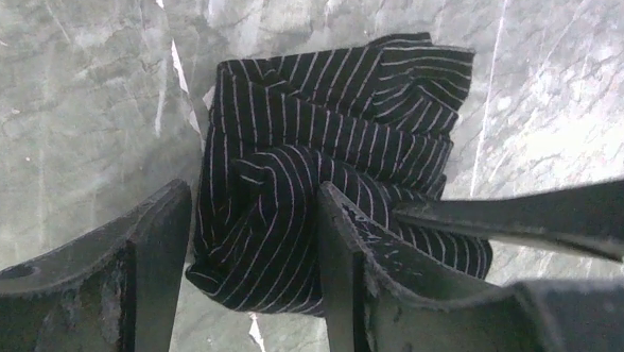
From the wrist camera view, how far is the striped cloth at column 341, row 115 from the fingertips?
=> Distance is 4.4 cm.
